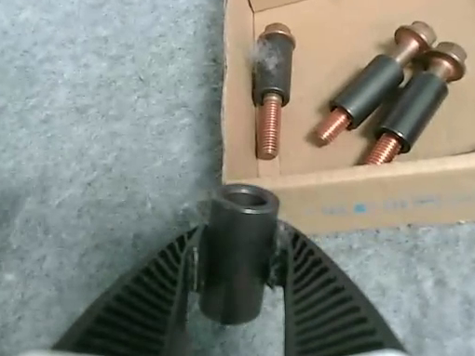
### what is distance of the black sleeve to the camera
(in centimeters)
11.4

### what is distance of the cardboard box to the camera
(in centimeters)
14.1

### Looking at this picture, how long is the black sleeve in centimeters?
4.0

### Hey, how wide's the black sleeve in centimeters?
2.2

